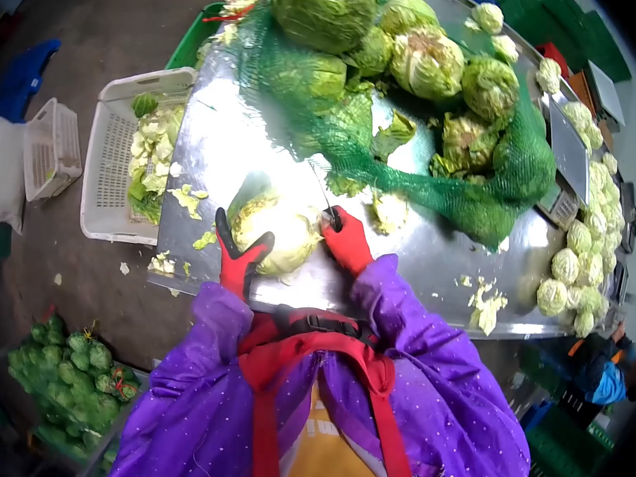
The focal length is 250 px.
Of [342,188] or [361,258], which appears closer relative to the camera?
[361,258]

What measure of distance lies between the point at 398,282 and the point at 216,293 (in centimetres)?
28.4

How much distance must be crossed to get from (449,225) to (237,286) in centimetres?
47.3

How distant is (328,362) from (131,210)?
1.001 m

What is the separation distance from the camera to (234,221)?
1.245 ft

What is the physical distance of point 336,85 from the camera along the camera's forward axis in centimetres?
37.4

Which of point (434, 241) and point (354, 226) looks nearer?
point (354, 226)

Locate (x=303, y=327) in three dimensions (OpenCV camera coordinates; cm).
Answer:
(-2.0, 13.7, 37.7)

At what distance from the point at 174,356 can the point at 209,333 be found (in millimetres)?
75

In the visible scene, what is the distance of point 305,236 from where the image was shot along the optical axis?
392 mm

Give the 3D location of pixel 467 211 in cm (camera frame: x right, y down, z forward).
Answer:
(29.5, -5.4, 43.3)

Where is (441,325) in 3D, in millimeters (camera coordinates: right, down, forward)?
(192, 131, 339)

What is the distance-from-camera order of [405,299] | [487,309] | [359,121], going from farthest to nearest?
[487,309] > [359,121] > [405,299]

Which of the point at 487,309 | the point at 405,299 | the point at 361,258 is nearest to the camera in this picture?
the point at 405,299

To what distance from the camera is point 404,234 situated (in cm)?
51.6

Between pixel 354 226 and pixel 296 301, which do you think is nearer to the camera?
pixel 354 226

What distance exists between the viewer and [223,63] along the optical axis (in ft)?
1.408

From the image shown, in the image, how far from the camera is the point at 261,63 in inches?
13.60

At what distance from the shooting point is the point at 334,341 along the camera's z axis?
256 millimetres

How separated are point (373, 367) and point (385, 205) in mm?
320

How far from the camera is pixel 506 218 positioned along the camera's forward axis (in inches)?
15.39

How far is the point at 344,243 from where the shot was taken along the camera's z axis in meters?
0.429

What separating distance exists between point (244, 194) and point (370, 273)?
0.254m
